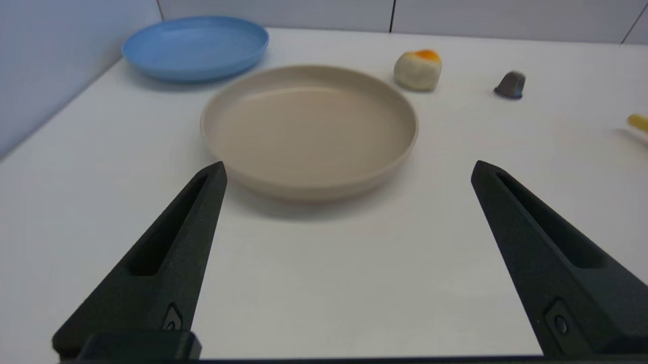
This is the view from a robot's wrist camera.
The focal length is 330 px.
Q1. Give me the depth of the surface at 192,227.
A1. It's 87 mm away.

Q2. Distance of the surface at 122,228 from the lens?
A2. It's about 257 mm away.

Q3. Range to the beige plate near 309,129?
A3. That's 349 mm.

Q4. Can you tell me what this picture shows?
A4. Two dark gripper fingers reach over a white surface that holds a beige dish, a blue dish and a few small objects, including a pale lump with an orange top, a small dark item and something yellow at the right edge.

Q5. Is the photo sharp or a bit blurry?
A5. It is a bit soft and blurry, especially on the small objects towards the back.

